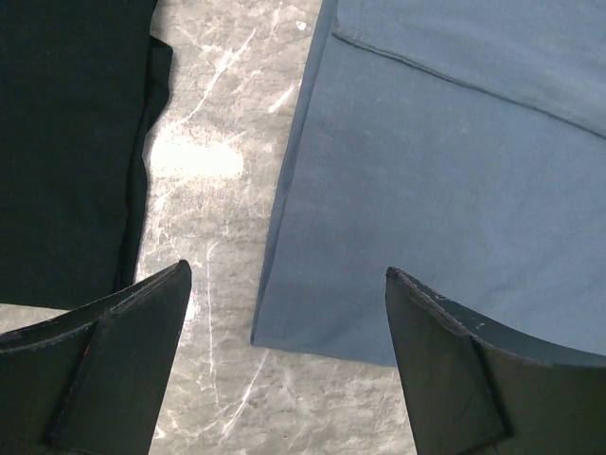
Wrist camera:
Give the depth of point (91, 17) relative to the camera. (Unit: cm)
Somewhere near 22.2 centimetres.

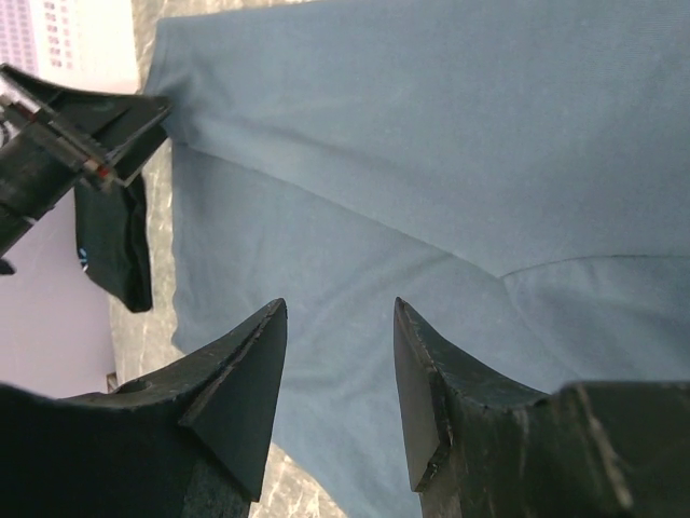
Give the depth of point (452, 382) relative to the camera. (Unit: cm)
Somewhere near 7.7 centimetres.

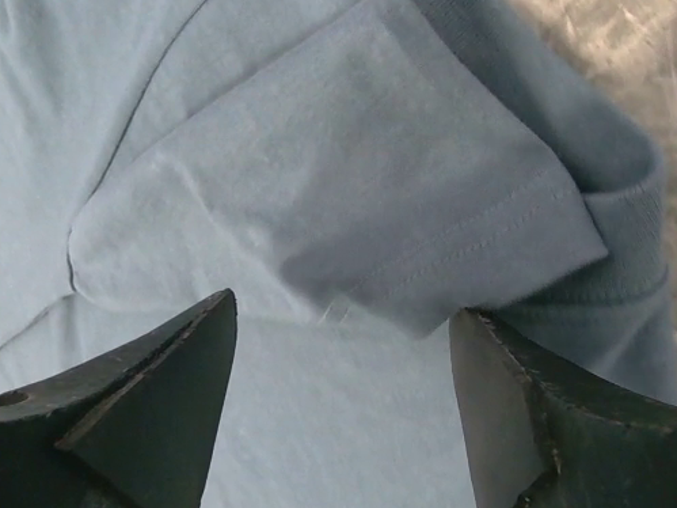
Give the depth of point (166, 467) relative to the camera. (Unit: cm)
Somewhere near 10.1 centimetres.

